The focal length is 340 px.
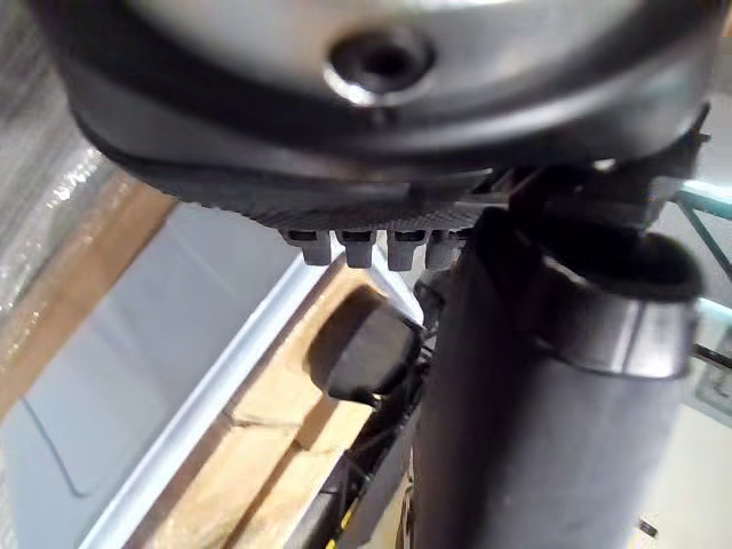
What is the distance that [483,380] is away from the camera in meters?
0.054

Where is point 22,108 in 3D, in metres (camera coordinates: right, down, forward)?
(-0.555, -0.285, 0.510)

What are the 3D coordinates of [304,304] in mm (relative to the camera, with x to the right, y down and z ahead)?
(-87, 13, 386)

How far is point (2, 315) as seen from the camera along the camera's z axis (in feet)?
2.002

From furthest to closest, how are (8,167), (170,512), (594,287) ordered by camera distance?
(8,167) > (170,512) > (594,287)

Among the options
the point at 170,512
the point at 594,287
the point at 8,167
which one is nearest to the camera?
the point at 594,287

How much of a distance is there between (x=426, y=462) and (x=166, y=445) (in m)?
0.390

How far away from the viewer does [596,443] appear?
0.049 metres

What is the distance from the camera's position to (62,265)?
60.1 cm

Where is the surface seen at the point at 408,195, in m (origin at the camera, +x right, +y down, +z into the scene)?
(0.005, -0.017, 0.060)

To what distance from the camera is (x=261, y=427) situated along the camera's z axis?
43.7cm

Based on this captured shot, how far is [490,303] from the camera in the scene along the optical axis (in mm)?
52

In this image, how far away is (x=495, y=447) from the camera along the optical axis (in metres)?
0.054

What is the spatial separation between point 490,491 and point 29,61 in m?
0.794

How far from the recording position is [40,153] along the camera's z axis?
554 millimetres

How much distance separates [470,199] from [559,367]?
0.110 ft

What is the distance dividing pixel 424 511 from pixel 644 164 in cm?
7.3

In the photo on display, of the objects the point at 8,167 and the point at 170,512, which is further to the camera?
the point at 8,167

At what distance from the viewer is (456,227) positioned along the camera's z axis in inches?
3.70

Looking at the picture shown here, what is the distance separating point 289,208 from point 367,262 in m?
0.093

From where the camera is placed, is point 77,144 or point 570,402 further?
point 77,144

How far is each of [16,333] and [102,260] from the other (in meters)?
0.252
